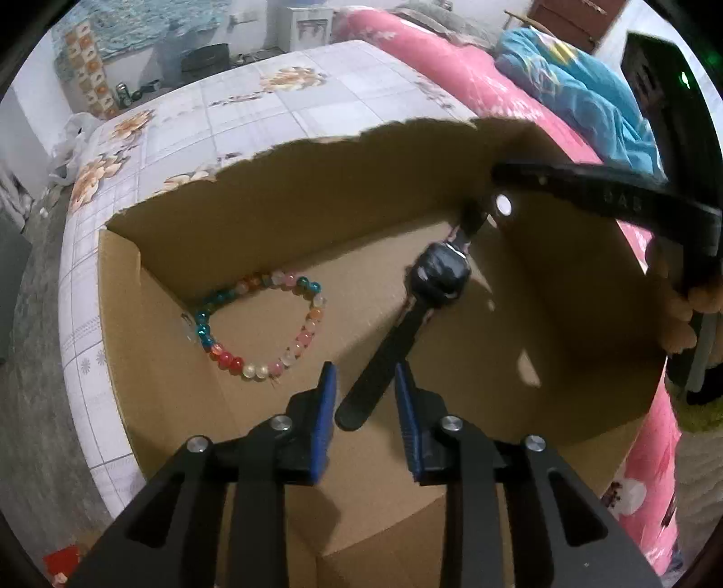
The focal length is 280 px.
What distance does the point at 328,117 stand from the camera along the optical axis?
0.284m

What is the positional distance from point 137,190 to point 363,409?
319mm

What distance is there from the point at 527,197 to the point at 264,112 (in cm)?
32.0

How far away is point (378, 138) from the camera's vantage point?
5.18 inches

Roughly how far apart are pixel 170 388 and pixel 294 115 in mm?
325

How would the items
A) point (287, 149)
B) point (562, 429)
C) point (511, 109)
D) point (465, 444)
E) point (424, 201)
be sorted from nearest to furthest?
1. point (465, 444)
2. point (287, 149)
3. point (562, 429)
4. point (424, 201)
5. point (511, 109)

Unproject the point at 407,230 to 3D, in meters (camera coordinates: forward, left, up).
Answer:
(0.237, -0.040, 0.066)

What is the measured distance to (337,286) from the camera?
0.211m

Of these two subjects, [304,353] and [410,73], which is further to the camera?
[410,73]

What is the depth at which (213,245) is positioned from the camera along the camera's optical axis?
14.0cm

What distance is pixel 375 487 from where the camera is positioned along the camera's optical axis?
16.7 cm

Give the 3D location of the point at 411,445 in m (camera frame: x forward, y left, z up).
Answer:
(0.074, -0.015, -0.041)

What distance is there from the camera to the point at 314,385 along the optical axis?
0.603ft

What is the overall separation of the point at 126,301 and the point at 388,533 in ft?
0.686

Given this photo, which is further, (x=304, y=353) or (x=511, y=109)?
(x=511, y=109)

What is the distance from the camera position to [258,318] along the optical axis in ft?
0.634

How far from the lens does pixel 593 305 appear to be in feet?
0.630

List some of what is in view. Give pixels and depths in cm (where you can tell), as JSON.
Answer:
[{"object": "bead bracelet", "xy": [262, 324]}, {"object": "black watch", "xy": [441, 274], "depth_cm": 20.1}, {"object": "open cardboard box", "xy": [316, 190], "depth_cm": 14.8}]
